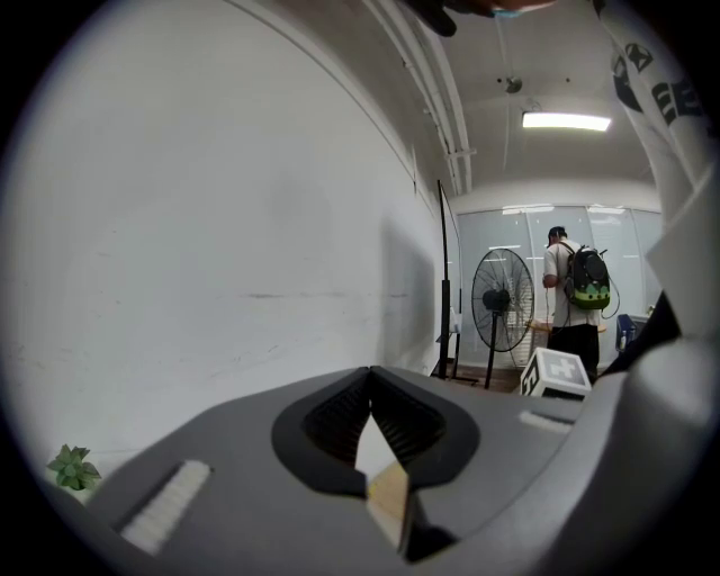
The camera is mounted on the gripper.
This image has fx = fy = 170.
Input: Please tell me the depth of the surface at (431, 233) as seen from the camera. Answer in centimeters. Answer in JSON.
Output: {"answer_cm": 196.1}
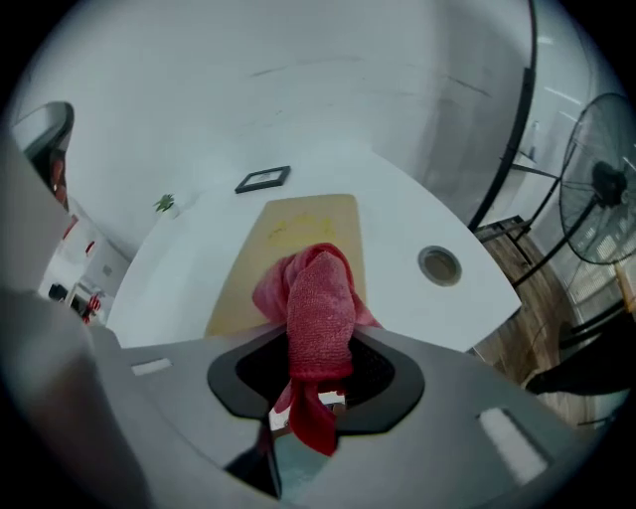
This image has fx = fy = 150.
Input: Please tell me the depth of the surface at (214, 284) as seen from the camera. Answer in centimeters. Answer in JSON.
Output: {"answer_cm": 20.7}
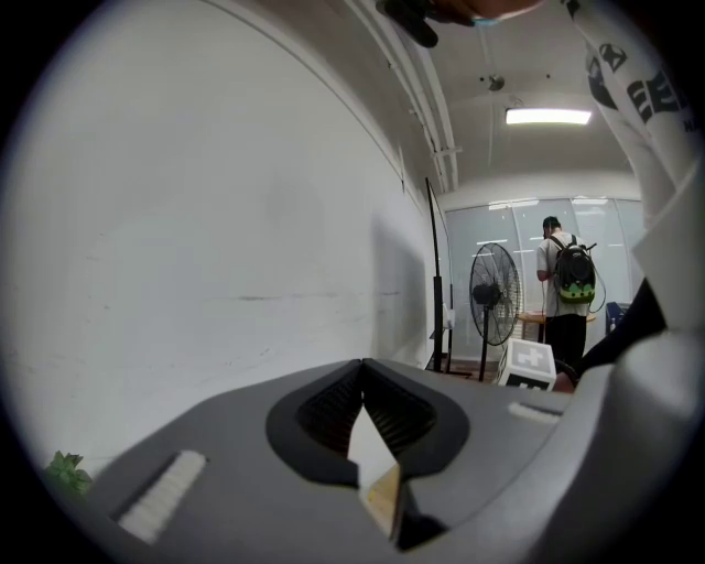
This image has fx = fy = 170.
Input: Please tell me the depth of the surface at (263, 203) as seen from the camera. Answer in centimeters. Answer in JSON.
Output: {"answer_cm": 38.2}
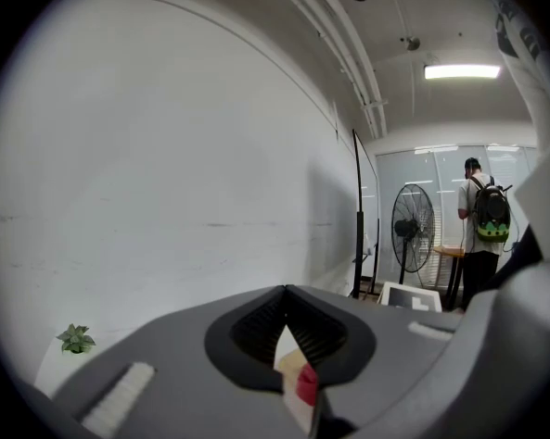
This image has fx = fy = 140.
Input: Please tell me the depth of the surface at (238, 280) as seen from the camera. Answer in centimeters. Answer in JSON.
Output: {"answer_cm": 50.8}
